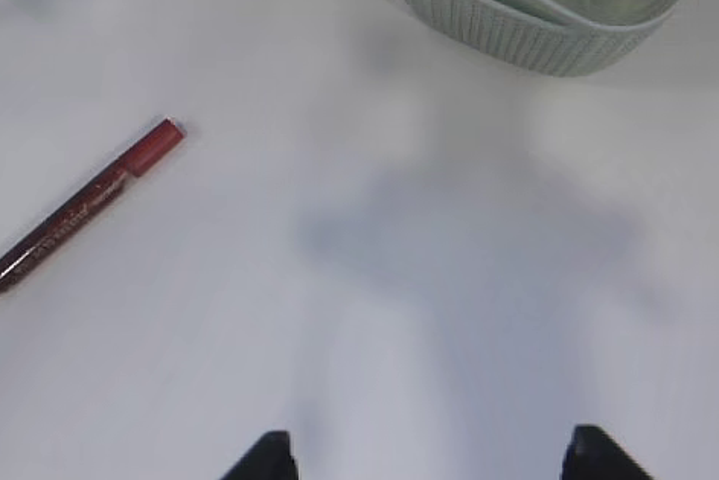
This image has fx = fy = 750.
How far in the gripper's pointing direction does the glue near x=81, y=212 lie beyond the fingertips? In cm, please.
About 26.6 centimetres.
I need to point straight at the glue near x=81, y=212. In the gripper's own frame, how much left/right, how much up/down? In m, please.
Left: 0.169 metres, down: 0.047 metres.
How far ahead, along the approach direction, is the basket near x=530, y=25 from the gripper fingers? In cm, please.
About 25.5 centimetres.
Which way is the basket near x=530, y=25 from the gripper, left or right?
Right.
